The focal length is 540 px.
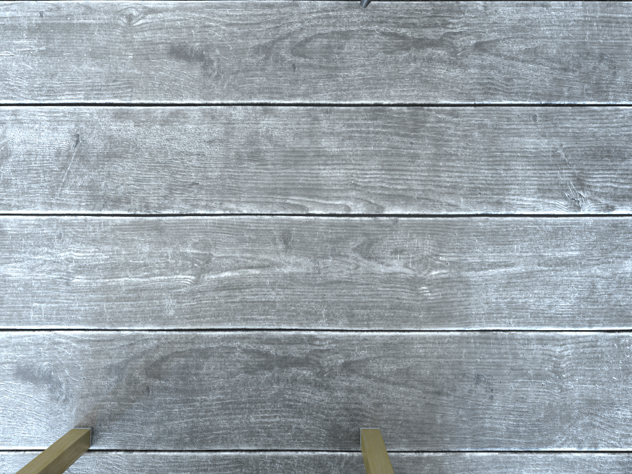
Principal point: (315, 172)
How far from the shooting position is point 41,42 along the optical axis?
0.87 m

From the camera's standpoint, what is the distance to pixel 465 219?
837 millimetres

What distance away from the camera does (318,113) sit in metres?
0.86

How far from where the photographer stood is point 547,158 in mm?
846

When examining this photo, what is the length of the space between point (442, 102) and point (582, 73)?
0.23 m

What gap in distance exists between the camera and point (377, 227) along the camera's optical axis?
2.74 feet

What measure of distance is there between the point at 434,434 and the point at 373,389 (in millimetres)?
110

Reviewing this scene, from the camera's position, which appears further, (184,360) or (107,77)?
(107,77)

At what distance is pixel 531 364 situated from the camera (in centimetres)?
81

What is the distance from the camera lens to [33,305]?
821 millimetres

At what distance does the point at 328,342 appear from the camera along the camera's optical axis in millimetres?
815

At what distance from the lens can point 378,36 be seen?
872mm

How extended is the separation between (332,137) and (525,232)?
33cm

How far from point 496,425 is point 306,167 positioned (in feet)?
1.56

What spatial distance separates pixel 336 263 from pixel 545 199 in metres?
0.34

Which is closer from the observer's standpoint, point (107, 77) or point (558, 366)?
point (558, 366)

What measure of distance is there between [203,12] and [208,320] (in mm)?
484

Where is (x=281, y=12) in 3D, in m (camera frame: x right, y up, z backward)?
(-0.06, 0.26, -0.88)

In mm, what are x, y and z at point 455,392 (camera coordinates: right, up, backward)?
(207, -327, -806)

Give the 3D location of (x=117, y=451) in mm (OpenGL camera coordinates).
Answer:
(-292, -410, -799)
